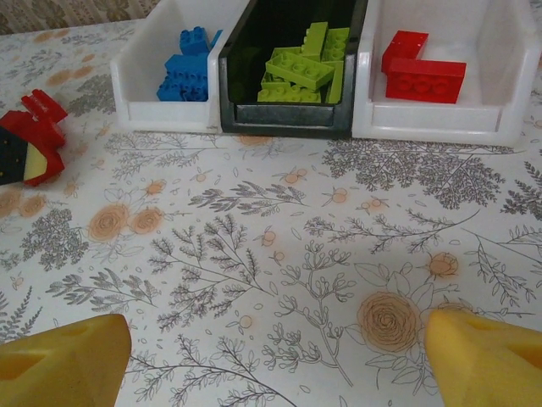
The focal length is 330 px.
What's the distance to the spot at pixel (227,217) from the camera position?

29.0 centimeters

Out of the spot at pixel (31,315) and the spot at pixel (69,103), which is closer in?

the spot at pixel (31,315)

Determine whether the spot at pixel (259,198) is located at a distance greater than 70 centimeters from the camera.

no

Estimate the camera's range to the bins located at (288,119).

28.8 centimeters

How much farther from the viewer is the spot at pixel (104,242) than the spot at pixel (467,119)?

5.7 centimeters

